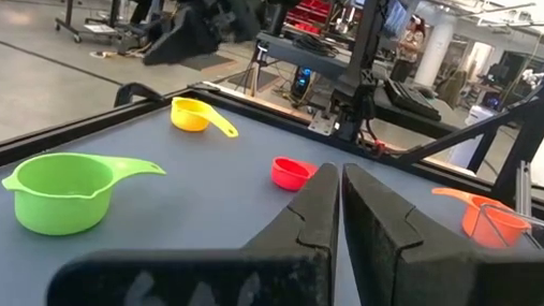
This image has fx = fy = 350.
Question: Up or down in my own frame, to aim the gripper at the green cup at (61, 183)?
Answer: Down.

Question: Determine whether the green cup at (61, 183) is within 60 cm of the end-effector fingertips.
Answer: Yes.

